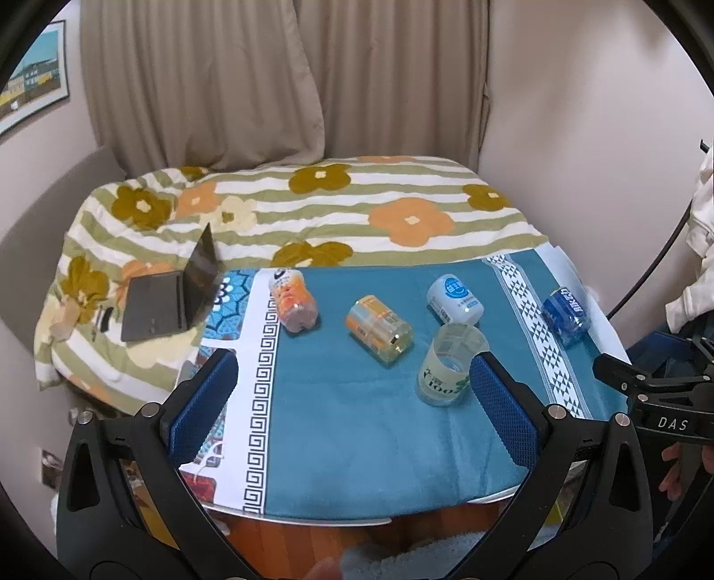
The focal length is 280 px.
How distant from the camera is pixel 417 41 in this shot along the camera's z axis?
3.234 feet

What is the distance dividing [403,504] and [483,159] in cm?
159.5

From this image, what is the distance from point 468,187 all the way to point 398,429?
108.8 centimetres

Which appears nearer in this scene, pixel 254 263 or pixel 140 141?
pixel 254 263

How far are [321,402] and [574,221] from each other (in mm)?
1060

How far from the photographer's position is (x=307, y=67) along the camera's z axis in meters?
0.945

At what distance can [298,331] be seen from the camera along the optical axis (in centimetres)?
39.5

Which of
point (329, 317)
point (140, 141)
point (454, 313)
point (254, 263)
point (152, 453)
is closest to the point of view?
point (152, 453)

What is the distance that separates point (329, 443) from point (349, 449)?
2.5 cm

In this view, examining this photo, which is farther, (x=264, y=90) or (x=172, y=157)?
(x=172, y=157)

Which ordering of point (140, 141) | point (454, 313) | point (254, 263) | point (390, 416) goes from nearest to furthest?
point (390, 416), point (454, 313), point (254, 263), point (140, 141)

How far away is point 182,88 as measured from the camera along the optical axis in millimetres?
946

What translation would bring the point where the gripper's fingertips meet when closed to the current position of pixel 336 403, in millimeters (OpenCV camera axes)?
(-23, 131, 194)

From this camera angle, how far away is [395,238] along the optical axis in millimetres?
860

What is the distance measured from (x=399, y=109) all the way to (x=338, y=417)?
4.780ft

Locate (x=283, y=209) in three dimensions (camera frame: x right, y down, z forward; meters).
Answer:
(-0.268, -0.239, 0.990)

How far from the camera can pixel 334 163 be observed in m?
1.212

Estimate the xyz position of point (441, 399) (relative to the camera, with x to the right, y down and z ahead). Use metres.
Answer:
(0.104, 0.151, 0.295)

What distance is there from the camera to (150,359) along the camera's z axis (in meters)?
0.541

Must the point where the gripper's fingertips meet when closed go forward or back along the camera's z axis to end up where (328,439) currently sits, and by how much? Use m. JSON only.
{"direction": "forward", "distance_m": 0.159}

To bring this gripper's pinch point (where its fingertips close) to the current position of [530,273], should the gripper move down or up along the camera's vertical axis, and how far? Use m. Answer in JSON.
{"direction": "up", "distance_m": 0.036}

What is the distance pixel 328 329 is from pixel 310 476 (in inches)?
8.49

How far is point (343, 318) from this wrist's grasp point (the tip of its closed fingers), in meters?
0.293

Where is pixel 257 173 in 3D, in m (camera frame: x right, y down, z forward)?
(-0.456, -0.472, 1.178)

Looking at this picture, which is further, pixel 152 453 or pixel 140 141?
pixel 140 141

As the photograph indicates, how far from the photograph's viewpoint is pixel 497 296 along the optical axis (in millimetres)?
445

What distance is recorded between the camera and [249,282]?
18.75 inches
